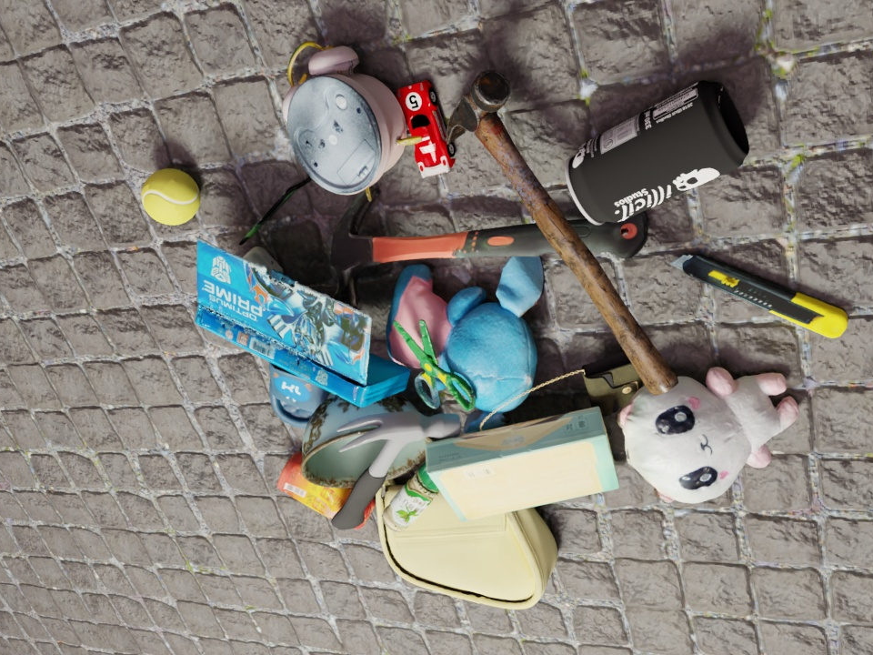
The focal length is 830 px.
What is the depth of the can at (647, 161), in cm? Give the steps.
Endpoints: (572, 198), (739, 114)
Physical size ≈ 16.6 cm
Size in pixels = √((739 − 572)² + (198 − 114)²) = 187 px
Distance = focal length × physical size / size in pixels = 830 × 16.6 / 187 = 73.7 cm
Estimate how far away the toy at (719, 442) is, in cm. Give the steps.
Endpoints: (618, 417), (798, 417)
Physical size ≈ 18.6 cm
Size in pixels = 798 − 618 = 180 px
Distance = focal length × physical size / size in pixels = 830 × 18.6 / 180 = 85.8 cm
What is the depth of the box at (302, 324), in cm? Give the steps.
Endpoints: (197, 277), (407, 384)
Physical size ≈ 25.9 cm
Size in pixels = √((407 − 197)² + (384 − 277)²) = 236 px
Distance = focal length × physical size / size in pixels = 830 × 25.9 / 236 = 91.1 cm
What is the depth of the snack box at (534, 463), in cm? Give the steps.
Endpoints: (434, 484), (610, 446)
Physical size ≈ 20.1 cm
Size in pixels = √((610 − 434)² + (484 − 446)²) = 180 px
Distance = focal length × physical size / size in pixels = 830 × 20.1 / 180 = 92.7 cm
